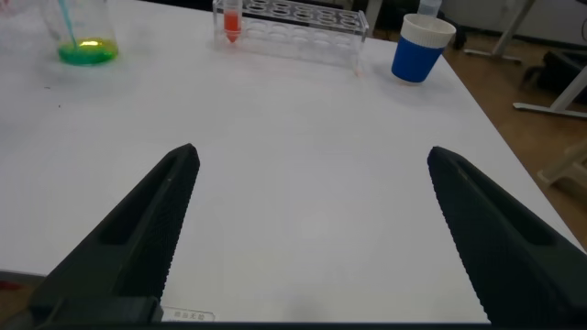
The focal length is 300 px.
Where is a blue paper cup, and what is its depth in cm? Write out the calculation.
Position in the image: (426, 32)
Edges: (415, 82), (431, 18)
Size in the image = sqrt((431 - 415)^2 + (82 - 18)^2) = 66 px
Physical size: about 10.0 cm
Depth = focal length * physical size / size in the image = 300 * 10.0 / 66 = 45.5 cm
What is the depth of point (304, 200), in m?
0.291
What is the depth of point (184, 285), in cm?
21.9
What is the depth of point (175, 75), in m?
0.420
